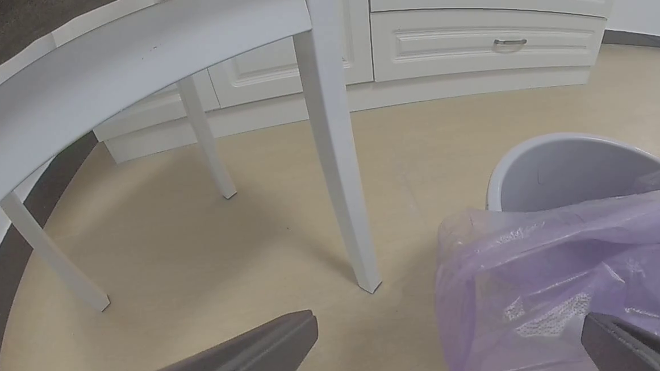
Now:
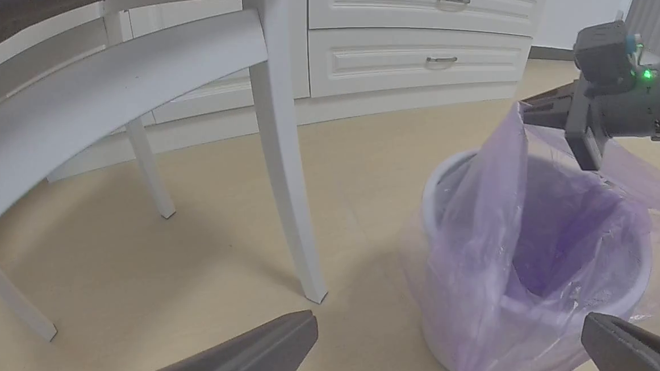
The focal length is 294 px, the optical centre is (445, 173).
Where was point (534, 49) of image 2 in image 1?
[607, 33]
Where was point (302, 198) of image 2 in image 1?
[356, 184]
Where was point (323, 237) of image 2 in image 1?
[381, 224]
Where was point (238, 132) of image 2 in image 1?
[299, 117]
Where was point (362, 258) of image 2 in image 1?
[420, 248]
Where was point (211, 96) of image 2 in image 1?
[274, 81]
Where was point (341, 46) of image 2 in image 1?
[405, 29]
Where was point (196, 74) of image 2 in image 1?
[228, 43]
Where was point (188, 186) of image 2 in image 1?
[250, 168]
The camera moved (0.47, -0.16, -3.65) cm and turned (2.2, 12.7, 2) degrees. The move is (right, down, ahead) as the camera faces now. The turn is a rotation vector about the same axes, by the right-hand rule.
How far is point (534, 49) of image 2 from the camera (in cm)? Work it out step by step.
In image 1: (607, 33)
Lens distortion: too large to triangulate
Estimated depth ≈ 183.1 cm
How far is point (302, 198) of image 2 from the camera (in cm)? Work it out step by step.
In image 1: (356, 184)
Lens distortion: too large to triangulate
Estimated depth ≈ 28.8 cm
